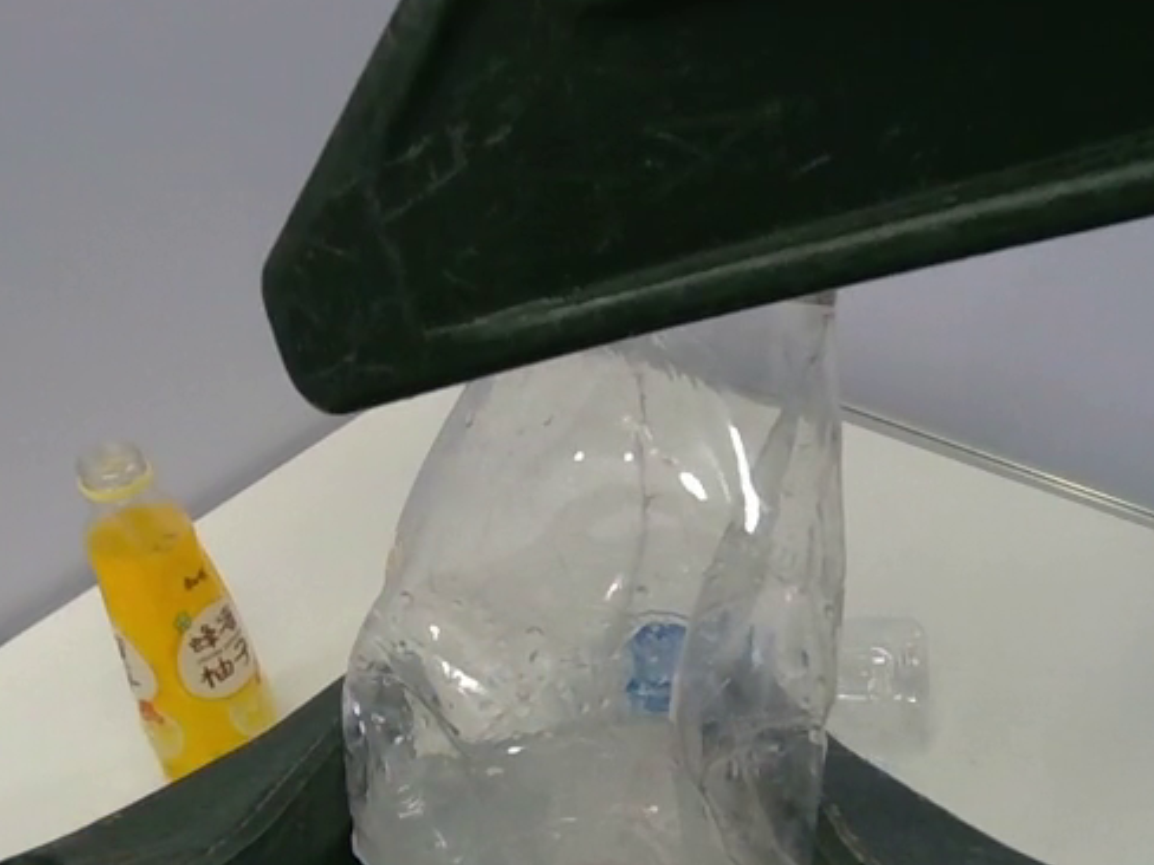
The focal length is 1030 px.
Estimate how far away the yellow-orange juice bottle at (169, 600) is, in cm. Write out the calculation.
Actual size ≈ 5.3 cm
Edge pixels: (113, 623), (222, 579)
Apparent size = √((222 − 113)² + (623 − 579)²) = 118 px
Depth = focal length × actual size ÷ apparent size = 1030 × 5.3 ÷ 118 = 46.3 cm
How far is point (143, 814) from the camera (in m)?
0.088
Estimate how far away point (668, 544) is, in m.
0.088
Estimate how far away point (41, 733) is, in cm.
61.1
